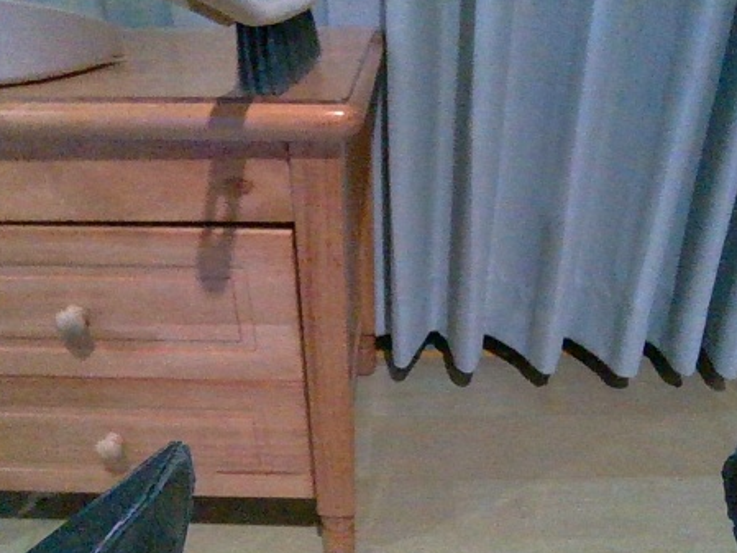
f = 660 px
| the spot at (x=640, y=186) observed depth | 82.6 cm |
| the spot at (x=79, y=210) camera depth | 51.4 cm |
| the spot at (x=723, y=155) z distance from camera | 77.8 cm |
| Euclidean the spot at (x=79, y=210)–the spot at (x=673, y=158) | 65.7 cm |
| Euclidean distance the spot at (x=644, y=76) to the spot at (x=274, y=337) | 55.2 cm |
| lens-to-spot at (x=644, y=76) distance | 78.3 cm |
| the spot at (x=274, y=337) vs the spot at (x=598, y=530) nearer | the spot at (x=274, y=337) |
